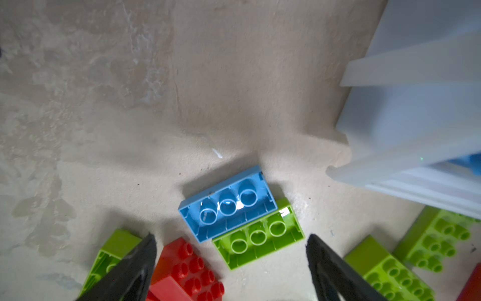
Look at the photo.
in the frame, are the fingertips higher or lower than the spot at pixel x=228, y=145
lower
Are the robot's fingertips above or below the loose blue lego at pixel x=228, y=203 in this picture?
below
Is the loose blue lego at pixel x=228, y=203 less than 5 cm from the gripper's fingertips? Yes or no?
yes
